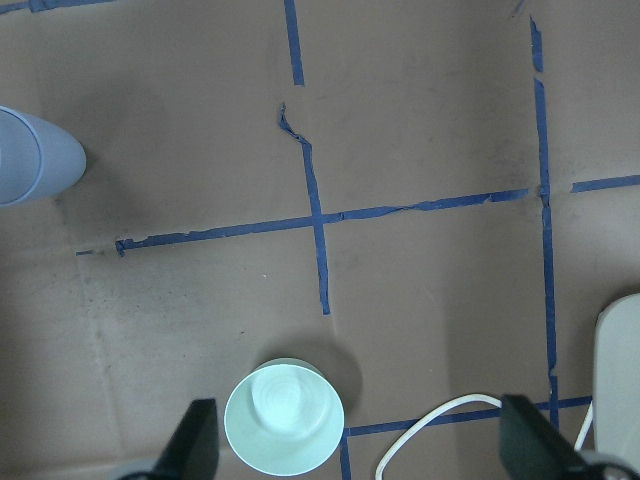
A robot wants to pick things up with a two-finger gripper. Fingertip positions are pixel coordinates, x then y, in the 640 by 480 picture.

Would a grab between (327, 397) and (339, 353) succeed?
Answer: No

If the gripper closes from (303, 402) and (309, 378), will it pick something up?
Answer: No

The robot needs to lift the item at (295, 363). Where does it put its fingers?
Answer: [[295, 372], [299, 348]]

